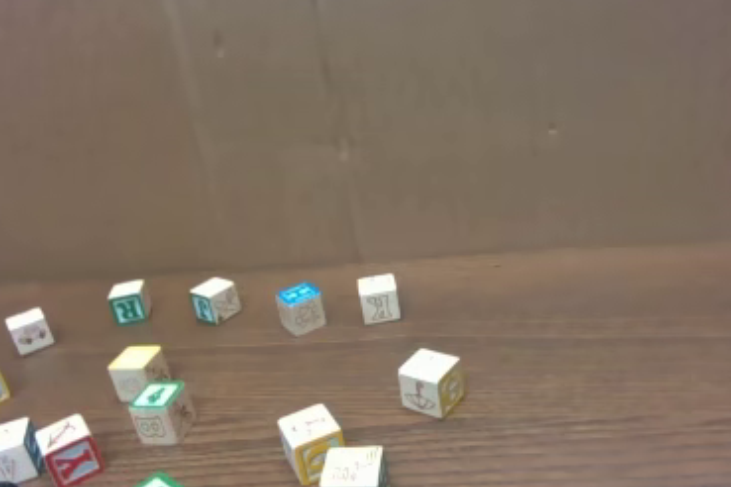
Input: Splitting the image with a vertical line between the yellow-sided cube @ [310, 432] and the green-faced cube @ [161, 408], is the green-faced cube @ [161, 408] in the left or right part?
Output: Left
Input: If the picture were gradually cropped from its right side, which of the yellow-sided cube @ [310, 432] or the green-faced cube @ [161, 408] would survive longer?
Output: The green-faced cube
